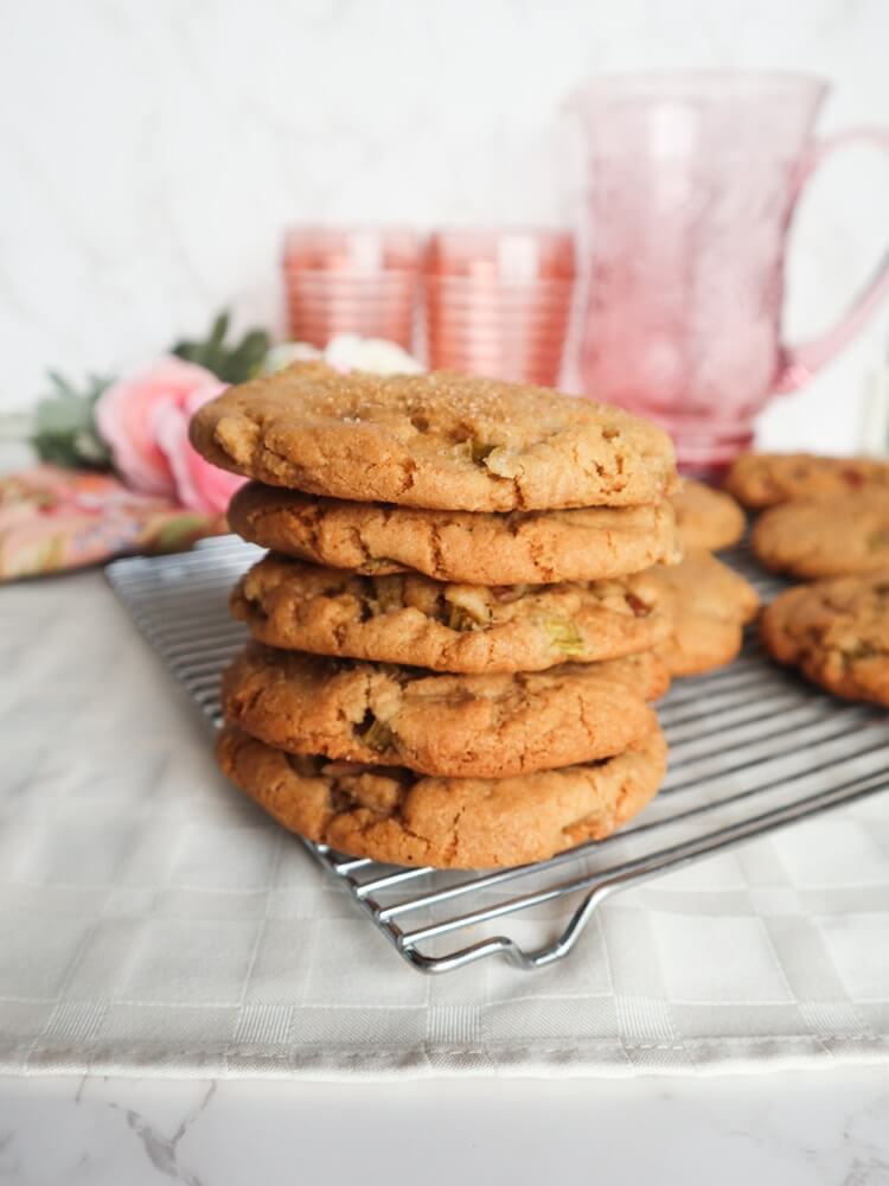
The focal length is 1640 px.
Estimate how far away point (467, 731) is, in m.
0.362
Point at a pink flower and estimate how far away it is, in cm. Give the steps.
Pixel: (164, 434)
Opposite edges: (136, 375), (199, 510)
Size in pixels = √((199 - 136)² + (510 - 375)²) = 149 px
Real size ≈ 5.0 cm
Depth = focal length · real size / size in pixels = 1640 · 5.0 / 149 = 55.0 cm
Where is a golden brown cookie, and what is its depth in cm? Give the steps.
Pixel: (433, 441)
Opposite edges: (191, 423), (671, 463)
Size in pixels = √((671 - 191)² + (463 - 423)²) = 482 px
Real size ≈ 10.8 cm
Depth = focal length · real size / size in pixels = 1640 · 10.8 / 482 = 36.7 cm
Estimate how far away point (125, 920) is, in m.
0.363
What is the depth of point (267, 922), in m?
0.362
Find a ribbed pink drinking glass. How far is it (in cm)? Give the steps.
Pixel: (499, 301)
Opposite edges: (498, 231), (500, 377)
Size in pixels = √((500 - 498)² + (377 - 231)²) = 146 px
Real size ≈ 5.3 cm
Depth = focal length · real size / size in pixels = 1640 · 5.3 / 146 = 59.5 cm
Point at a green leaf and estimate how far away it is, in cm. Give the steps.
Pixel: (224, 354)
Opposite edges: (173, 348), (266, 354)
Size in pixels = √((266 - 173)² + (354 - 348)²) = 93 px
Real size ≈ 3.3 cm
Depth = focal length · real size / size in pixels = 1640 · 3.3 / 93 = 58.2 cm
